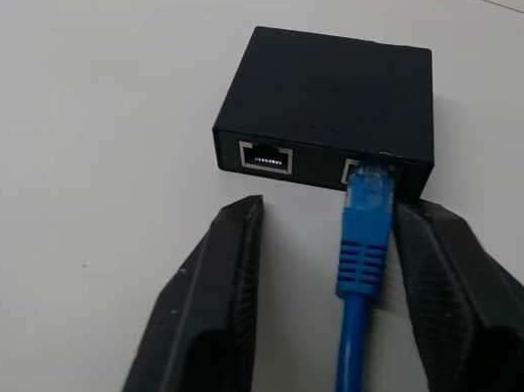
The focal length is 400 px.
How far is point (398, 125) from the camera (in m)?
0.095
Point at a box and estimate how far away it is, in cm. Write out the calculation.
Location: (331, 102)
Opposite edges: (225, 97), (433, 126)
Apparent size = sqrt((433 - 225)**2 + (126 - 97)**2) = 210 px
Actual size ~ 5.2 cm
Distance = focal length * actual size / apparent size = 400 * 5.2 / 210 = 9.9 cm
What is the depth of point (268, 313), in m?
0.090
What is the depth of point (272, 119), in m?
0.099
